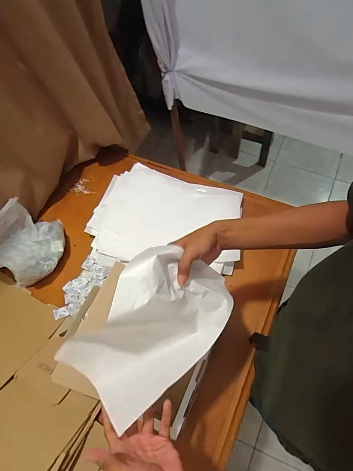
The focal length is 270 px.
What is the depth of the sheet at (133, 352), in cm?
43.8
